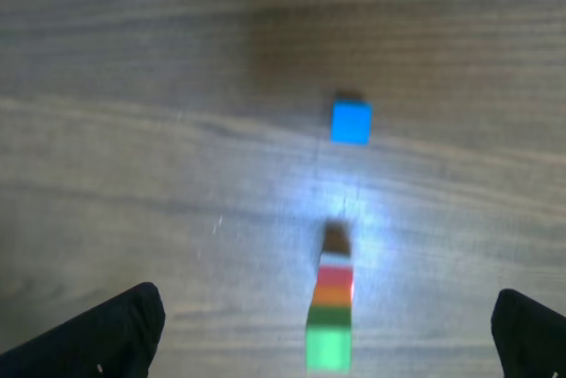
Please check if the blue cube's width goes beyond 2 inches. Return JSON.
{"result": false}
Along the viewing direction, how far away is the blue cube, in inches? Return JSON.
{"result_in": 9.5}
